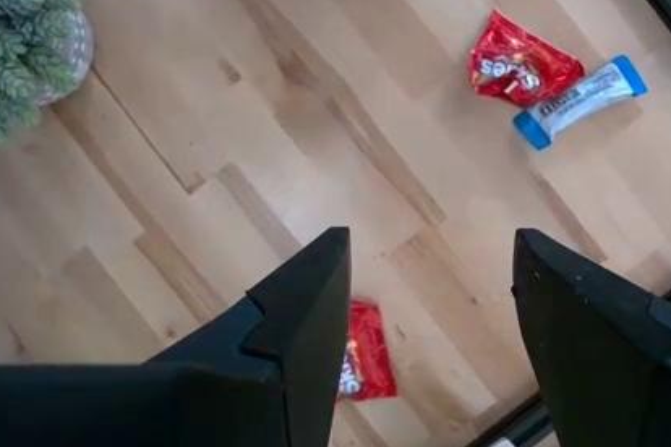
After a quarter turn to the right, which edge would the blue bar be closer to, the top or bottom?
Bottom.

Which side edge of the frame is the blue bar farthest from: right or left?
Left.

